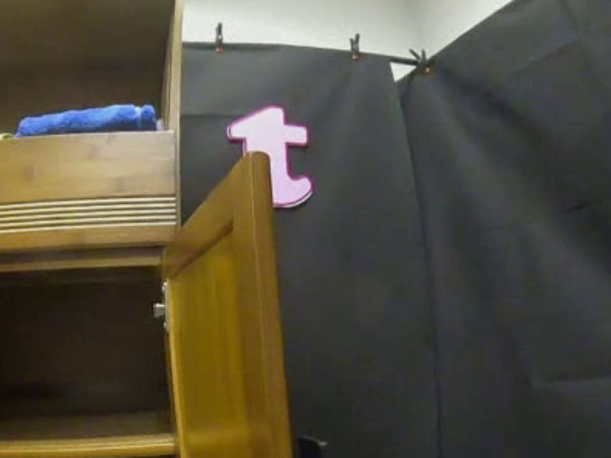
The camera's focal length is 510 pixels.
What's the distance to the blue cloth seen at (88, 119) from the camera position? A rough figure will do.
0.57 m, roughly.

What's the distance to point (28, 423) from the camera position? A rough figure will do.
0.57 m, roughly.

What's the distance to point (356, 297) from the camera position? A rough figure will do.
1.19 m, roughly.

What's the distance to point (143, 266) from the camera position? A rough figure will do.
0.54 m, roughly.

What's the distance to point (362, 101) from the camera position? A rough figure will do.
1.40 m, roughly.

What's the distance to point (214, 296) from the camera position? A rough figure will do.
0.34 m, roughly.

